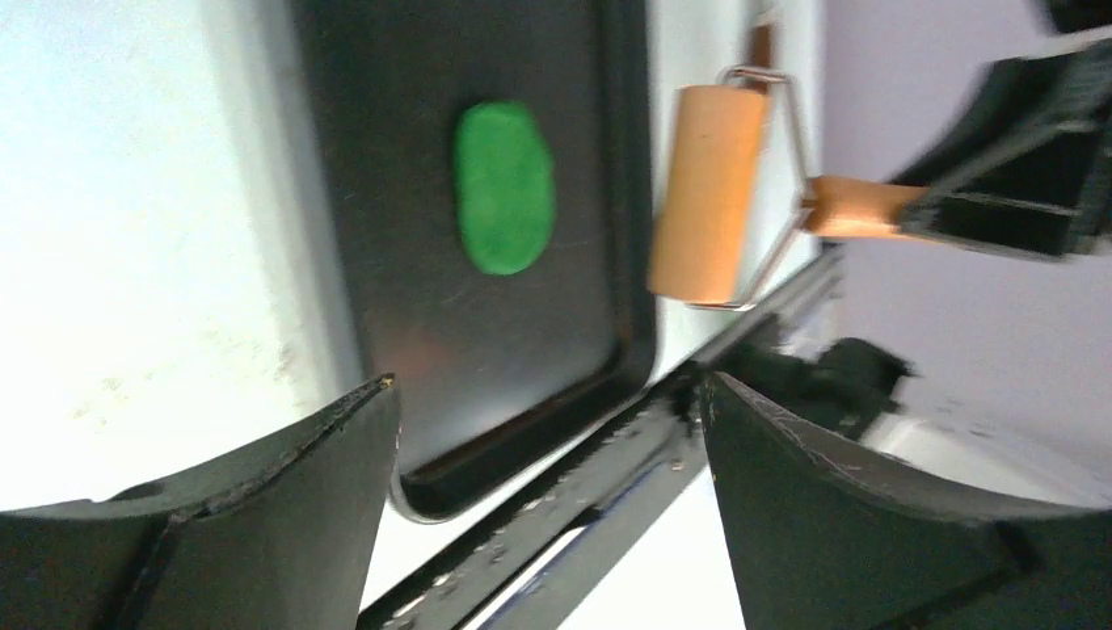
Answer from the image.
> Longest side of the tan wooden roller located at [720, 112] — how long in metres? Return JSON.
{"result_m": 0.095}
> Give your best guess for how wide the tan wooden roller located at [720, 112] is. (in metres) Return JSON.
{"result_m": 0.037}
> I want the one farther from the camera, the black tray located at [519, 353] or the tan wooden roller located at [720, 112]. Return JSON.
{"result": "black tray"}
